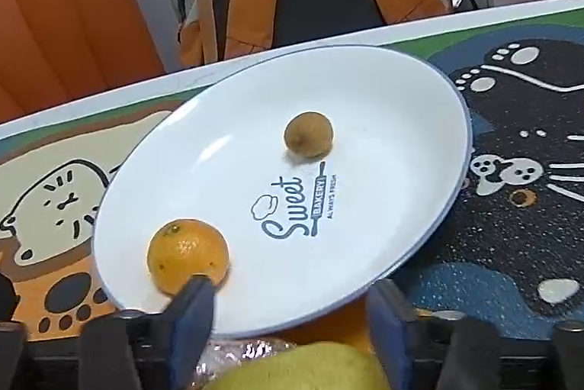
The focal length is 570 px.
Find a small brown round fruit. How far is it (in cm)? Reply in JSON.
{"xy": [309, 134], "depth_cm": 31.7}
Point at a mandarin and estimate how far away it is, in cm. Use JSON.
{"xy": [187, 256], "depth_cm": 26.1}
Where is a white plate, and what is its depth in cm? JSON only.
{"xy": [395, 100], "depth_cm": 31.2}
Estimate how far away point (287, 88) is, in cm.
35.7
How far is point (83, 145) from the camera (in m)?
0.467
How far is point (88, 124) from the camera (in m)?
0.495
